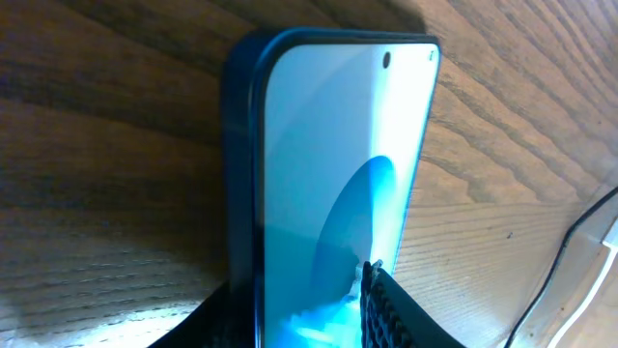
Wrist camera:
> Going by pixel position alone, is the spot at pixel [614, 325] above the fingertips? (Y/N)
N
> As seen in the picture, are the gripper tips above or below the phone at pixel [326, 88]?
below
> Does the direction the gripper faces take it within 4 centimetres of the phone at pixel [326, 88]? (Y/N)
N
